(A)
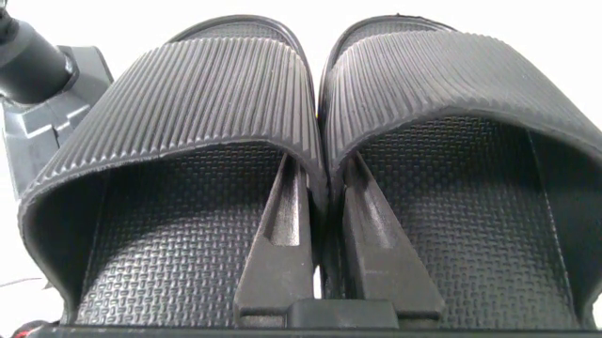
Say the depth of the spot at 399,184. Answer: Estimated at 11.5 centimetres.
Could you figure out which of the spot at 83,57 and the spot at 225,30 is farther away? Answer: The more distant is the spot at 83,57.
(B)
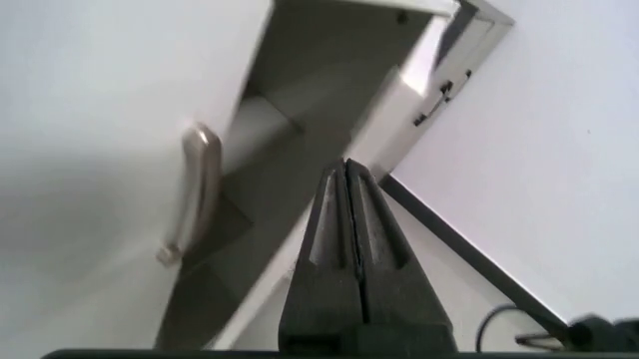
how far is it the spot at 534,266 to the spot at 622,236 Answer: The distance is about 24.4 centimetres.
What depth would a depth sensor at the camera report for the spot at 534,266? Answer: Somewhere near 103.5 centimetres.
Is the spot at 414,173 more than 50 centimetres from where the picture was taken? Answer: yes
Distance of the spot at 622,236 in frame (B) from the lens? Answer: I'd say 87.4 centimetres.
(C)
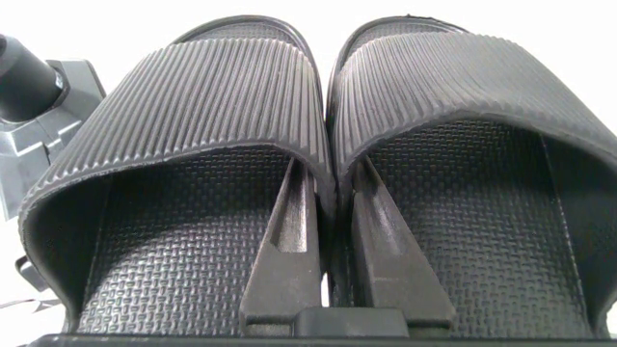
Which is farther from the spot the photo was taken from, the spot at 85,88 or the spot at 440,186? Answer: The spot at 85,88.
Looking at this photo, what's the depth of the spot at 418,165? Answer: Somewhere near 11.8 centimetres.
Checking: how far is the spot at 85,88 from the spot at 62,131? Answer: About 6.0 centimetres.
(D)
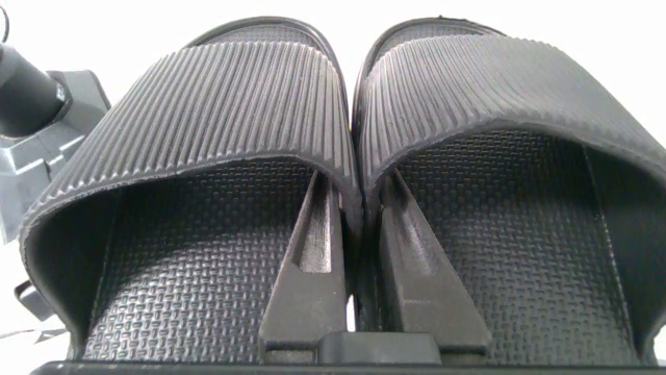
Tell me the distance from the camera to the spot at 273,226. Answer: It's roughly 10.7 centimetres from the lens.
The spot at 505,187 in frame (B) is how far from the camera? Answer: About 100.7 centimetres from the camera.
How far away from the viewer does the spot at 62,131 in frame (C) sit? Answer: The camera is 35.1 centimetres from the spot at 62,131 in frame (C).
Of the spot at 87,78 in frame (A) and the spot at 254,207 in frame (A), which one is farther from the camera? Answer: I think the spot at 87,78 in frame (A).
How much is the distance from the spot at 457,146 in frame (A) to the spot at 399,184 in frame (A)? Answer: ~3.1 centimetres
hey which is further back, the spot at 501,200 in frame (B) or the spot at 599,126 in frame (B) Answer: The farther one is the spot at 501,200 in frame (B).
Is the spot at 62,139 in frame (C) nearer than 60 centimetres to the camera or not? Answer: yes
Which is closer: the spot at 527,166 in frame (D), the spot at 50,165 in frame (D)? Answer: The spot at 527,166 in frame (D), I think.
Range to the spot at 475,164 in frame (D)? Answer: It's roughly 12.0 centimetres from the lens.
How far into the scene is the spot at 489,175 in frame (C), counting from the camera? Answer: About 11.8 centimetres from the camera.
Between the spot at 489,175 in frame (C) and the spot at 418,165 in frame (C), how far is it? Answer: My estimate is 2.7 centimetres.
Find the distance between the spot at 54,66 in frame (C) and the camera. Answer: 36.8 centimetres, roughly.
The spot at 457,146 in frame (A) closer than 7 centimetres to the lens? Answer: no
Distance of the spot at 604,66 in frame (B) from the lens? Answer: 78.2 centimetres from the camera.
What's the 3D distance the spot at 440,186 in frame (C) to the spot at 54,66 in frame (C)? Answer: That's roughly 44.9 centimetres.
